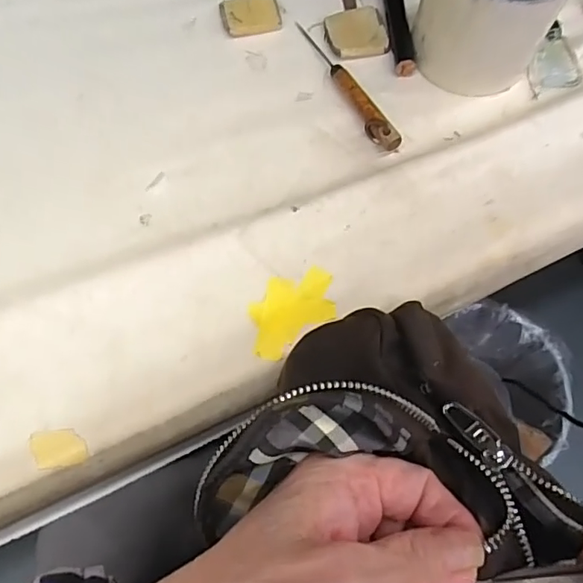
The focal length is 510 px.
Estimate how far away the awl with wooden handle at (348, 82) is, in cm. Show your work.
Edge pixels: (295, 23), (396, 148)
Real size ≈ 10.2 cm
Size in the image = √((396 - 295)² + (148 - 23)²) = 161 px
Distance from the camera = focal length · real size / size in the image = 510 · 10.2 / 161 = 32.3 cm
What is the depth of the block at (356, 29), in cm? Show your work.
Edge pixels: (324, 32), (387, 32)
Real size ≈ 4.2 cm
Size in the image = 387 - 324 = 63 px
Distance from the camera = focal length · real size / size in the image = 510 · 4.2 / 63 = 34.0 cm
